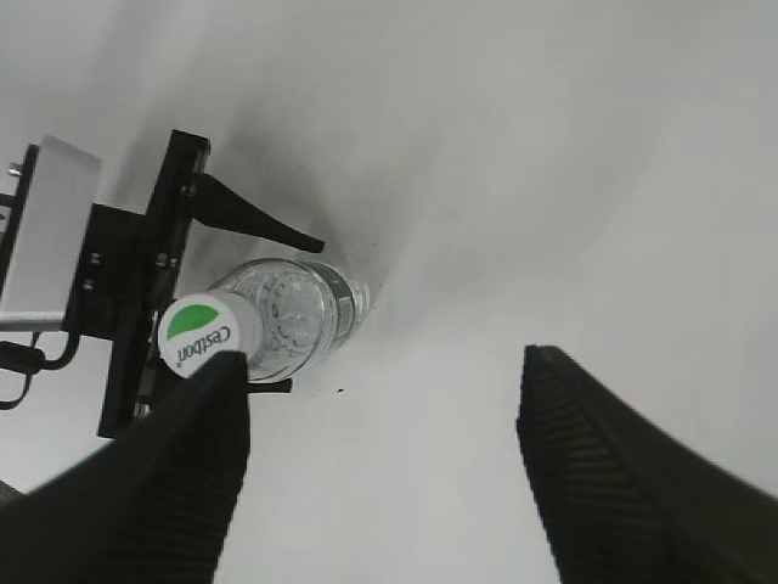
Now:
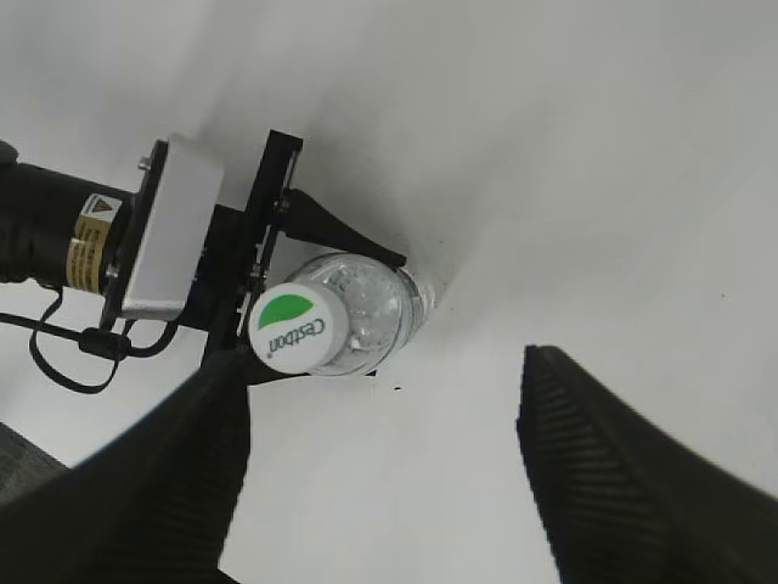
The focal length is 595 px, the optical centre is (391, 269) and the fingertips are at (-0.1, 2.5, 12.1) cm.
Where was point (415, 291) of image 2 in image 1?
[345, 291]
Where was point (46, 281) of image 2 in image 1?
out of view
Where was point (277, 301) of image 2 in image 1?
[185, 310]
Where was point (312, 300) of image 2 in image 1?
[218, 309]
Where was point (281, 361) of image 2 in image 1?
[190, 370]
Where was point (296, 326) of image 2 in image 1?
[203, 335]
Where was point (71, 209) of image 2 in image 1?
out of view
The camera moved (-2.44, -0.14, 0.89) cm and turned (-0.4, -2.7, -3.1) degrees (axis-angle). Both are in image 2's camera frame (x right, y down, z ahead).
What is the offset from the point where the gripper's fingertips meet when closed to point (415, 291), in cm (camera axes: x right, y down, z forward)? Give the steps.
Match in image 1: (345, 291)
Lens distortion: small
With the camera's turn undone = (345, 291) rotated by (0.4, 2.7, 3.1) degrees = (372, 285)
Parallax in x = 372 - 415 = -43 px
Pixels from centre = 372 - 391 = -19 px
Depth = (focal length * move right - pixels from centre * move ahead) / parallax = (595 * (-2.44) - (-19) * 0.89) / (-43) = (-1451.8 - (-16.91)) / (-43) = -1434.89 / (-43) = 33.4 cm
Right of the camera = (x - centre x) * depth / focal length = (415 - 391) * 33.4 / 595 = 1.3 cm
Down from the camera = (y - centre y) * depth / focal length = (291 - 269) * 33.4 / 595 = 1.2 cm
From the fingertips = (right, down, depth) - fingertips = (1.3, 1.2, 33.4) - (-0.1, 2.5, 12.1) = (1.4, -1.3, 21.3) cm
Between the fingers? no
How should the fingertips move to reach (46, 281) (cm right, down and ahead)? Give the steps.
Match in image 1: out of view, so can't triangulate
Depth ≈ 30.0 cm
Right of the camera ≈ -17.2 cm
Down from the camera ≈ 0.6 cm
From the fingertips = (right, down, depth) - fingertips = (-17.2, 0.6, 30.0) - (-0.1, 2.5, 12.1) = (-17.1, -1.9, 17.9) cm
Between the fingers? no
